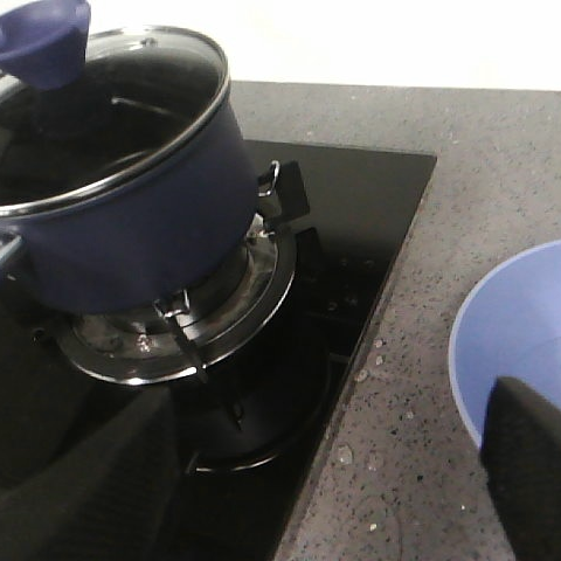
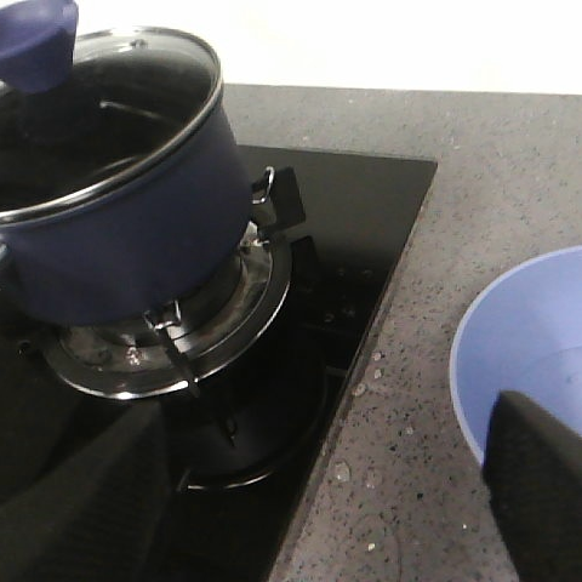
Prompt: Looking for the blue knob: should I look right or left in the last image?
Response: left

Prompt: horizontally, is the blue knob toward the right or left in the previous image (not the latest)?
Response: left

